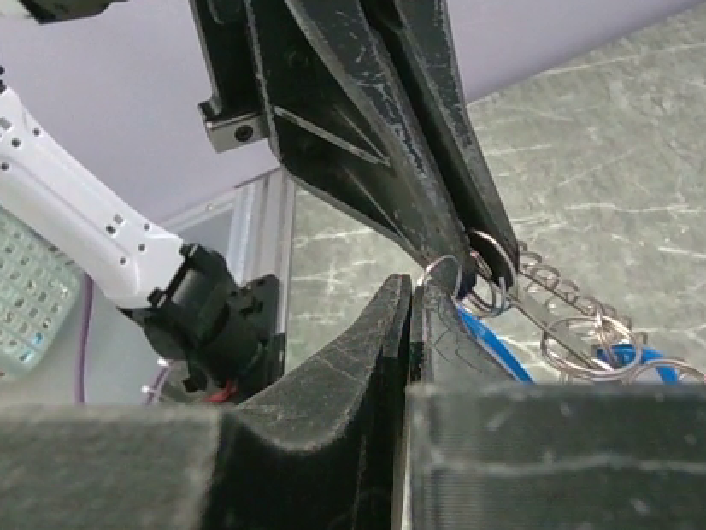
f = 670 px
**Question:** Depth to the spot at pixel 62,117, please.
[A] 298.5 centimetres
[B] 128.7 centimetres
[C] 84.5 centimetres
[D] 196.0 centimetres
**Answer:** [C] 84.5 centimetres

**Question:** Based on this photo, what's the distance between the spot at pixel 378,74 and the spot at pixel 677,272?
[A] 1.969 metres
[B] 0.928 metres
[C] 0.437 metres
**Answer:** [C] 0.437 metres

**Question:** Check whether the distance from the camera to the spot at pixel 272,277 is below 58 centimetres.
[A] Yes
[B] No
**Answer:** [B] No

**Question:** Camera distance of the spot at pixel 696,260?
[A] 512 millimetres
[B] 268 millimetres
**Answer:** [A] 512 millimetres

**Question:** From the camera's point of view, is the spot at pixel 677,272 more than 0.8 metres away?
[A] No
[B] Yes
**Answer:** [A] No

